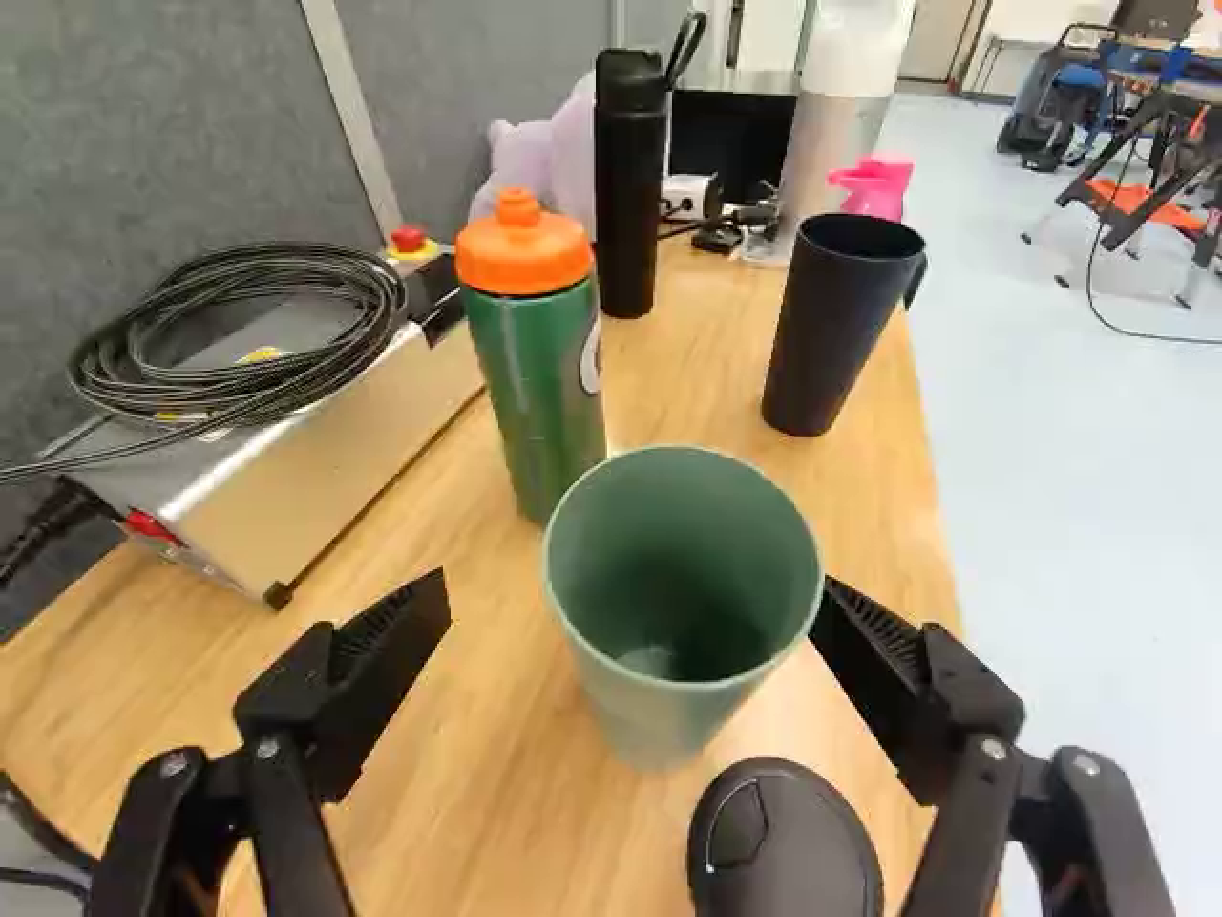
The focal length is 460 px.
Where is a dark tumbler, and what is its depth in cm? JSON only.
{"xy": [854, 262], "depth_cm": 29.4}
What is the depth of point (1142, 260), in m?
2.507
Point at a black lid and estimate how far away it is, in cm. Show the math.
Position in the image: (631, 81)
Opposite edges: (596, 80), (665, 80)
Size in pixels = 665 - 596 = 69 px
Real size ≈ 6.0 cm
Depth = focal length × real size / size in pixels = 460 × 6.0 / 69 = 40.0 cm
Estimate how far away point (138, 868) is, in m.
0.078
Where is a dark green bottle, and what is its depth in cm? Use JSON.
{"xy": [524, 258], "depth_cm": 20.6}
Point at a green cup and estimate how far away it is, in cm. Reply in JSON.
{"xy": [680, 562], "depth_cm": 22.2}
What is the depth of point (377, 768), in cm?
24.2
